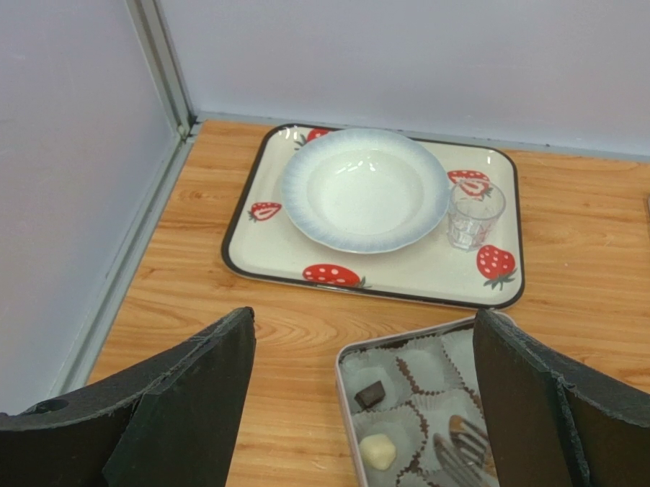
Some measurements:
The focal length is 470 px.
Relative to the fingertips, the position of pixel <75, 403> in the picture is lower.
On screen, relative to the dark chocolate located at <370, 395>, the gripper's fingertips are higher.
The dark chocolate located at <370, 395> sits 12.4 inches from the gripper's fingertips.
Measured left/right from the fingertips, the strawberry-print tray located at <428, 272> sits 2.8 inches to the right.
